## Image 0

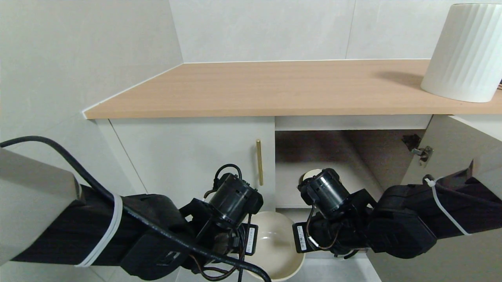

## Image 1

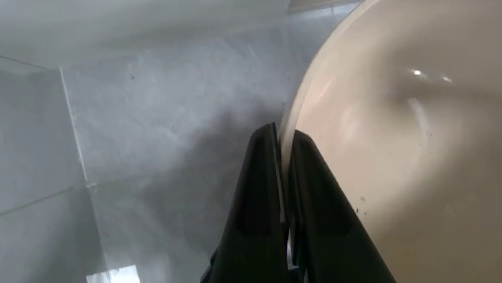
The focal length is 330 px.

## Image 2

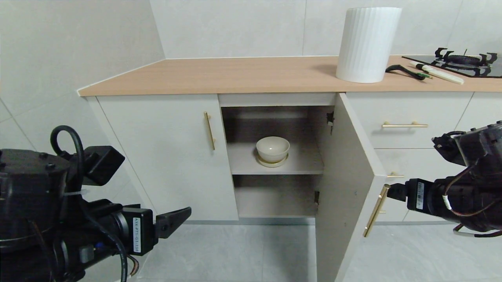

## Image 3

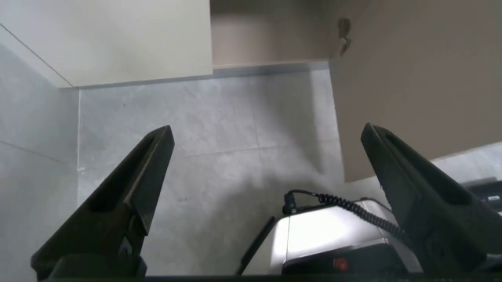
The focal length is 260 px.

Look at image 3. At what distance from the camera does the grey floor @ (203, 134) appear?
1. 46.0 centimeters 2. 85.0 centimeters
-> 2. 85.0 centimeters
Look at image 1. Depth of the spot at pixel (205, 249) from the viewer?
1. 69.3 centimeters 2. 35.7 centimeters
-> 1. 69.3 centimeters
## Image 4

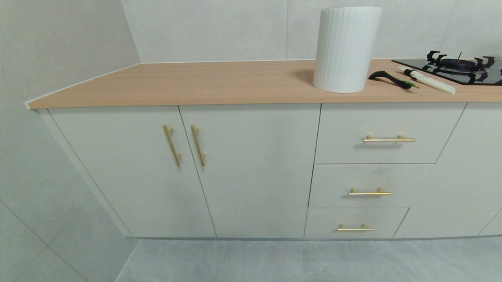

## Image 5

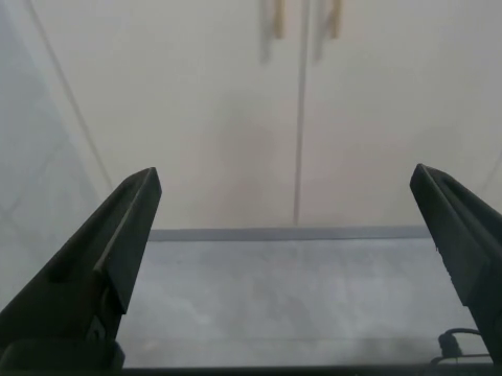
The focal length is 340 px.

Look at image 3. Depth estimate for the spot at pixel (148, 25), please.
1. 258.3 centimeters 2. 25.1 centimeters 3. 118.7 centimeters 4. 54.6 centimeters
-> 4. 54.6 centimeters
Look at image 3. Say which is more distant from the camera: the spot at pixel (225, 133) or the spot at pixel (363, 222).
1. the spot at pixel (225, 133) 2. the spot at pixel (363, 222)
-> 1. the spot at pixel (225, 133)
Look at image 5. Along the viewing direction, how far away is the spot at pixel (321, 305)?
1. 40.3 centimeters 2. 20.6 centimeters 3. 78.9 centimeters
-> 3. 78.9 centimeters
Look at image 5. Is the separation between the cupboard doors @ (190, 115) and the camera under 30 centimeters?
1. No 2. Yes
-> 1. No
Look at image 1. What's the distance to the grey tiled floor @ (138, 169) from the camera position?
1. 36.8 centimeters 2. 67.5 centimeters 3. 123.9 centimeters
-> 2. 67.5 centimeters
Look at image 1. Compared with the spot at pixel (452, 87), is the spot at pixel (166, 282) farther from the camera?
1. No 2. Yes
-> 2. Yes
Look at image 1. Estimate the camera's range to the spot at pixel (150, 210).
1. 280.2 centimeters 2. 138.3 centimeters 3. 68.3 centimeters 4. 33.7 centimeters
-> 3. 68.3 centimeters
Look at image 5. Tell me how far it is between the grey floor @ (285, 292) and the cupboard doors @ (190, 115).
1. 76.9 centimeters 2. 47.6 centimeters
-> 2. 47.6 centimeters
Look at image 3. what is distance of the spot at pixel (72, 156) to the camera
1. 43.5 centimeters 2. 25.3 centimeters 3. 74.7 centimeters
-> 3. 74.7 centimeters
